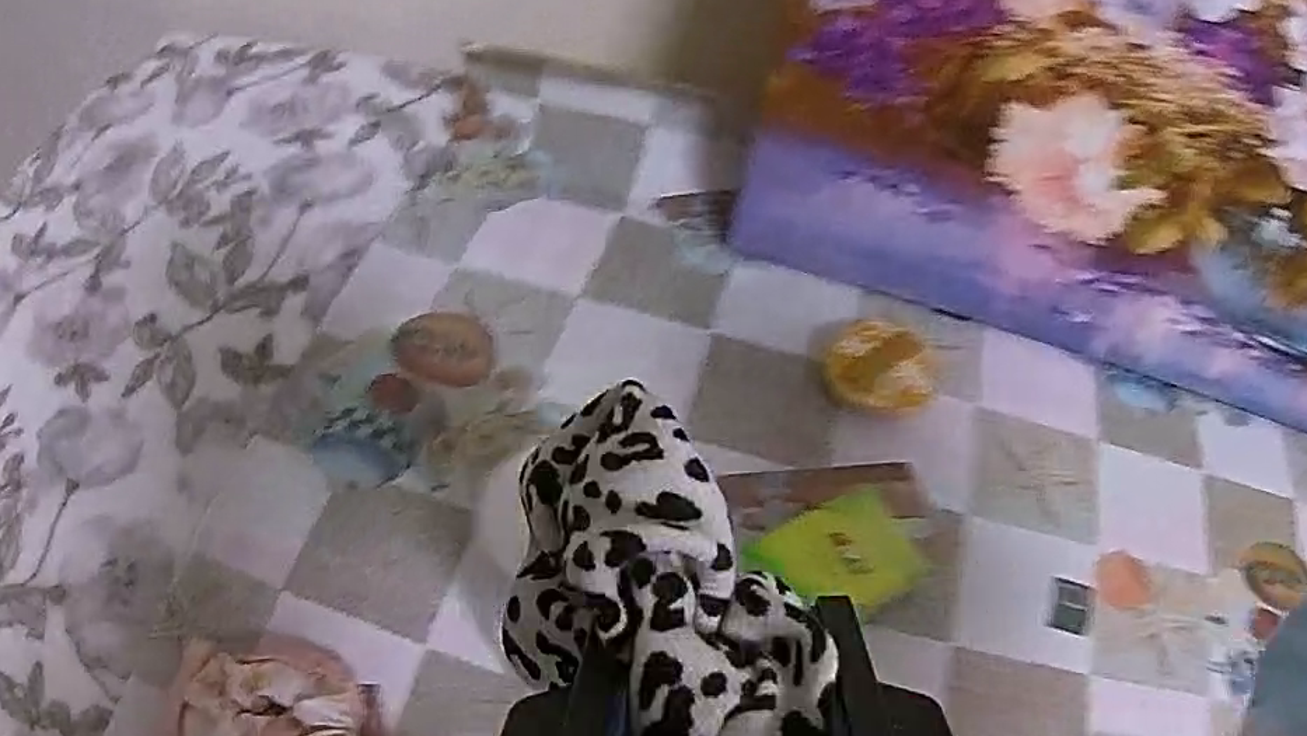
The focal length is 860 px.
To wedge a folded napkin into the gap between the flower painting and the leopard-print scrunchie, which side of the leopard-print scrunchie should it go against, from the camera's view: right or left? Right
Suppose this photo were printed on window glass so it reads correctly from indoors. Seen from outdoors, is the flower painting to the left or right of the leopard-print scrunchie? Left
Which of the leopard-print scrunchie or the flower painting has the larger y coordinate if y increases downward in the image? The leopard-print scrunchie
